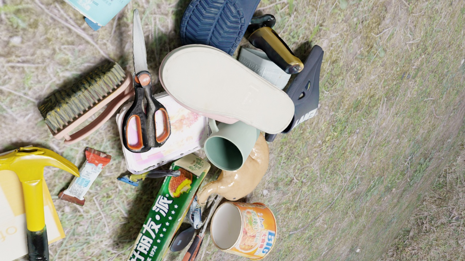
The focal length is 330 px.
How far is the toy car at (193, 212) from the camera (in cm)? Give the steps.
Endpoints: (195, 196), (198, 229)
Real size ≈ 7.7 cm
Apparent size = √((198 − 195)² + (229 − 196)²) = 33 px
Distance from the camera = focal length × real size / apparent size = 330 × 7.7 / 33 = 77.0 cm
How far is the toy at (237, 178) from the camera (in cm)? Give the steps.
Endpoints: (199, 204), (266, 142)
Real size ≈ 20.5 cm
Apparent size = √((266 − 199)² + (204 − 142)²) = 91 px
Distance from the camera = focal length × real size / apparent size = 330 × 20.5 / 91 = 74.3 cm
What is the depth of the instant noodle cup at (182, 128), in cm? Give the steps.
Endpoints: (121, 147), (208, 119)
Real size ≈ 16.7 cm
Apparent size = √((208 − 121)² + (147 − 119)²) = 91 px
Distance from the camera = focal length × real size / apparent size = 330 × 16.7 / 91 = 60.6 cm
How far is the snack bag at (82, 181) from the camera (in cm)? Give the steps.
Endpoints: (100, 151), (70, 202)
Real size ≈ 10.3 cm
Apparent size = √((100 − 70)² + (202 − 151)²) = 59 px
Distance from the camera = focal length × real size / apparent size = 330 × 10.3 / 59 = 57.6 cm
